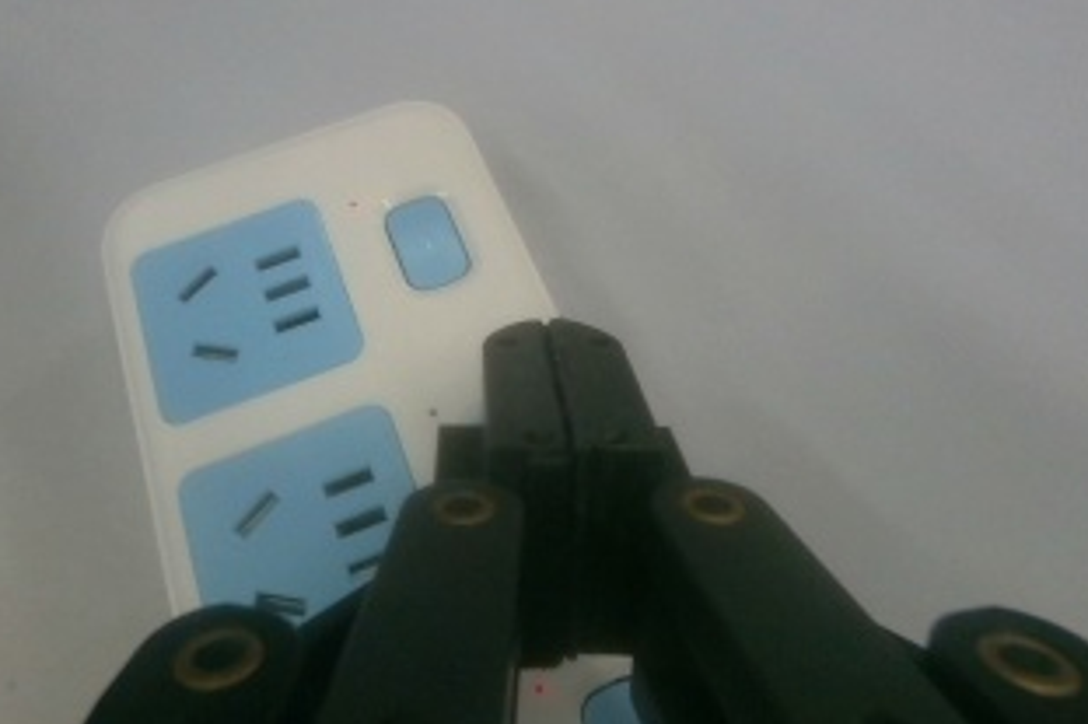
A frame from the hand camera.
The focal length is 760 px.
camera range to the blue button at <425, 243> (inches) ... 5.2
the blue button at <425, 243>_width (inches) ... 0.5
